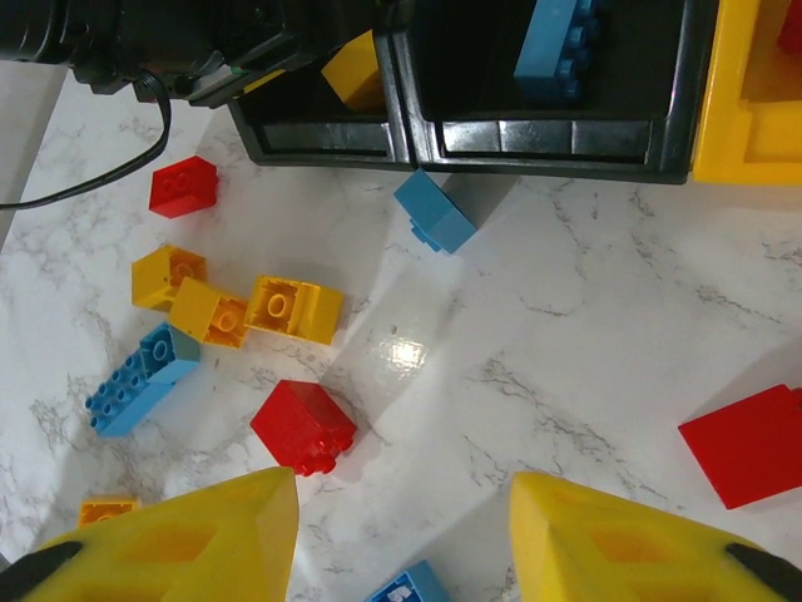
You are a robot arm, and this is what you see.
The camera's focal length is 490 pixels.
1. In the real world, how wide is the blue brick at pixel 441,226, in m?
roughly 0.024 m
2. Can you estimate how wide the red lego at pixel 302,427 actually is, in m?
roughly 0.049 m
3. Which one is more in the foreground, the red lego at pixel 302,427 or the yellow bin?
the yellow bin
